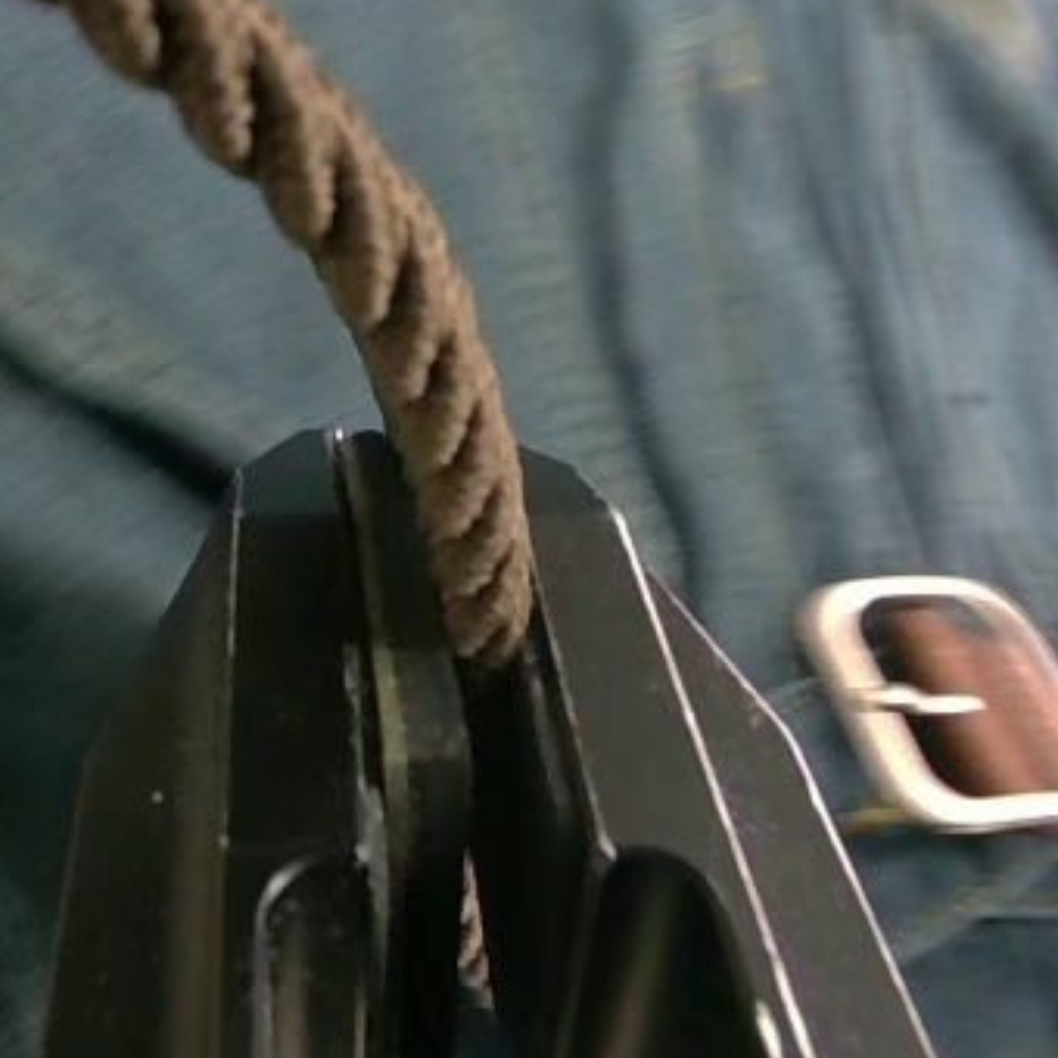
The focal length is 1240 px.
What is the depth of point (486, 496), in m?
0.065
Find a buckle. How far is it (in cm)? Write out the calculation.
Location: (879, 707)
Opposite edges: (878, 580), (1033, 827)
Apparent span = √((1033 − 878)² + (827 − 580)²) = 292 px
Real span ≈ 4.4 cm
Depth = focal length × real span ÷ apparent span = 1240 × 4.4 ÷ 292 = 18.7 cm
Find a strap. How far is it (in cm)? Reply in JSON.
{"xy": [1003, 748], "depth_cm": 19.3}
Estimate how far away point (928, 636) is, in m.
0.203
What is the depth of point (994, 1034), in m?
0.186
